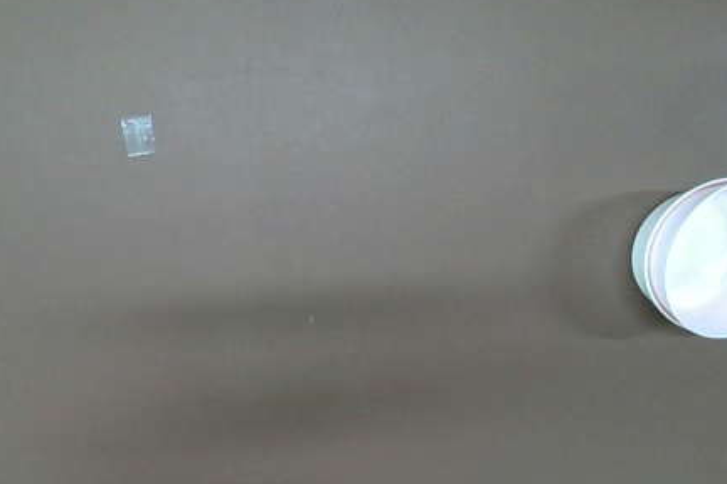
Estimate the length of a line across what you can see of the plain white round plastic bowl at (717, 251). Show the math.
Physical span ≈ 12.3 cm
Opposite edges: (716, 180), (716, 336)
Span in pixels = 336 − 180 = 156 px
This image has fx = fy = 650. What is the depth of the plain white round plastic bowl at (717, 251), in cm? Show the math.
Distance = focal length × physical span / span in pixels = 650 × 12.3 / 156 = 51.3 cm
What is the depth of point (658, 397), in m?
0.56
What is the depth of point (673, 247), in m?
0.52
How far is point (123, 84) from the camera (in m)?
0.51
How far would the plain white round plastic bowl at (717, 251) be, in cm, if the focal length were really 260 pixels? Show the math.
Distance = focal length × physical span / span in pixels = 260 × 12.3 / 156 = 20.5 cm
